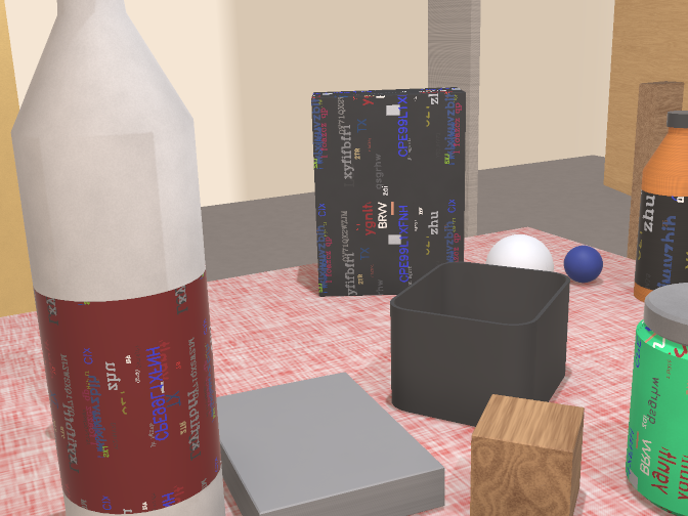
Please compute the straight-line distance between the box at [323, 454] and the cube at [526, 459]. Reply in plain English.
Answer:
Approximately 12.1cm.
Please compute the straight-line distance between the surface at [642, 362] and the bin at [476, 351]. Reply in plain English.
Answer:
Approximately 12.1cm.
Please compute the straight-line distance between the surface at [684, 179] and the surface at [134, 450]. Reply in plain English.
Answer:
Approximately 57.3cm.
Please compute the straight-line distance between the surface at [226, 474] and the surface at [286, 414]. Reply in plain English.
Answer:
Approximately 6.0cm.
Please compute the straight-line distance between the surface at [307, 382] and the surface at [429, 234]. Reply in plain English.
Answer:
Approximately 29.3cm.
